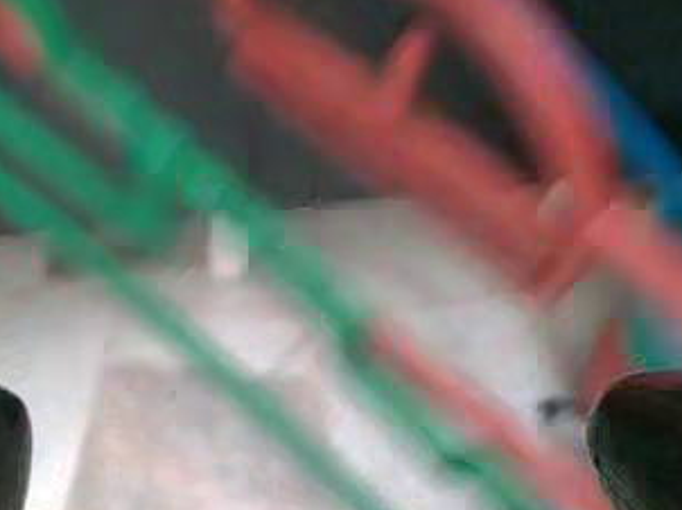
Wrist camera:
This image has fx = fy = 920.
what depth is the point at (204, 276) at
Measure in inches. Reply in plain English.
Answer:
The z-distance from the camera to the point at (204, 276) is 38in.
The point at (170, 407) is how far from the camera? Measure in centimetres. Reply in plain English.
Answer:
The distance between the lens and the point at (170, 407) is 88cm.
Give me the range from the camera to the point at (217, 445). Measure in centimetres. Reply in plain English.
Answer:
Measured from the camera, the point at (217, 445) is 87cm away.
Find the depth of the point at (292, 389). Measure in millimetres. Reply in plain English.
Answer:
From where the picture was taken, the point at (292, 389) is about 908mm away.
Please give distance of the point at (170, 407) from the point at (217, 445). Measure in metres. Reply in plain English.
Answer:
The Euclidean distance from the point at (170, 407) to the point at (217, 445) measures 0.06m.
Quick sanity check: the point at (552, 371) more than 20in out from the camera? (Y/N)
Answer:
Y
